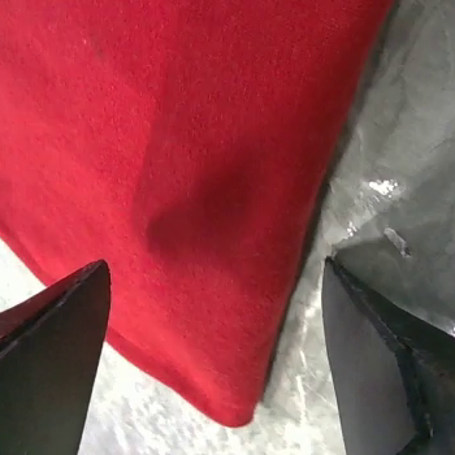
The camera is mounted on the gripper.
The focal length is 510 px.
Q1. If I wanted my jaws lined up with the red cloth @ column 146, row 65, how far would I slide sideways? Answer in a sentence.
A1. Relative to the jaws, the side-to-side position of the red cloth @ column 146, row 65 is 0.018m left.

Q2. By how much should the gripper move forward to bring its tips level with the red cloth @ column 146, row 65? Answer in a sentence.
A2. Measured along the approach axis, the fingertips are short of the red cloth @ column 146, row 65 by 0.037m.

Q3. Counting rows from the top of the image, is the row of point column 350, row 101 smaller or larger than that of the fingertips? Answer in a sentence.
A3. The row number is smaller for point column 350, row 101.

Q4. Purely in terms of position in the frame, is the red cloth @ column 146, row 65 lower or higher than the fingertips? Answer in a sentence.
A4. The red cloth @ column 146, row 65 is higher in the frame.

